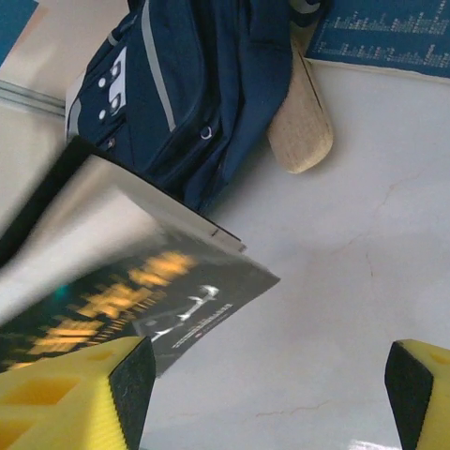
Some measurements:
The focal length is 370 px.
- Judged from the camera's view, is the sentence 'the blue booklet located at x=409, y=32 is not on the gripper's left' false or true?
A: true B: false
- A
- In the camera image, with column numbers increasing leftward, does the blue booklet located at x=409, y=32 have a larger or smaller column number than the gripper?
A: smaller B: larger
- A
